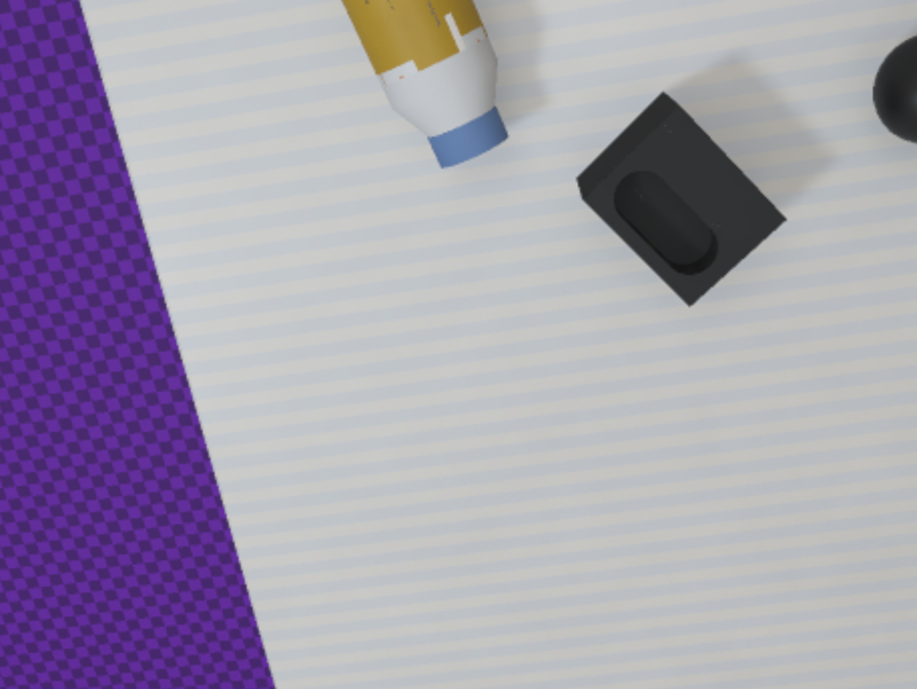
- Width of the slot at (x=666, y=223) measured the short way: 2.1 cm
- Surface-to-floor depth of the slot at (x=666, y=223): 1.6 cm
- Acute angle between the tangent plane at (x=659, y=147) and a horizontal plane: 0°
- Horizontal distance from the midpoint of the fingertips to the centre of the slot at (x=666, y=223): 8.0 cm
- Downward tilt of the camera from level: 70°
